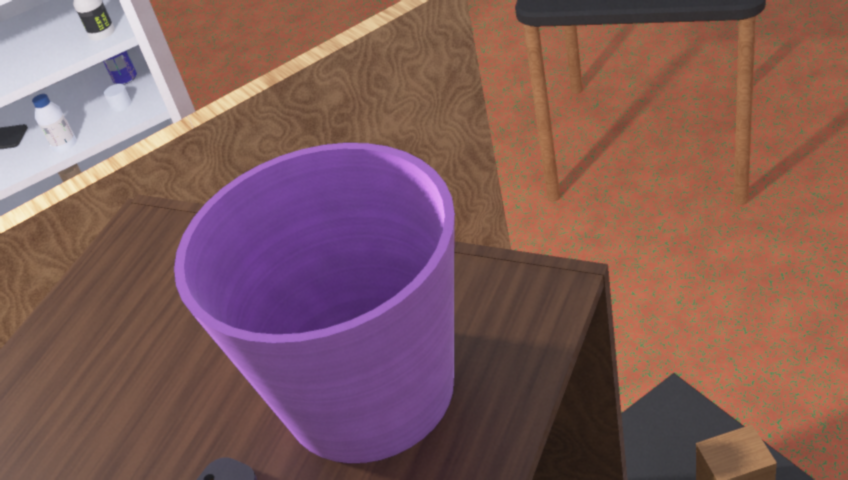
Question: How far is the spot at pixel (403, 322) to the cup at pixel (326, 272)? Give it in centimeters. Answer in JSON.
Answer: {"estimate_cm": 8}

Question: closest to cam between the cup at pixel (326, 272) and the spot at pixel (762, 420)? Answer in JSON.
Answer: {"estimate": "cup at pixel (326, 272)"}

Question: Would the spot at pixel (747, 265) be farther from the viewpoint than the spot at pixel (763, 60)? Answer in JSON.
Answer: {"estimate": false}

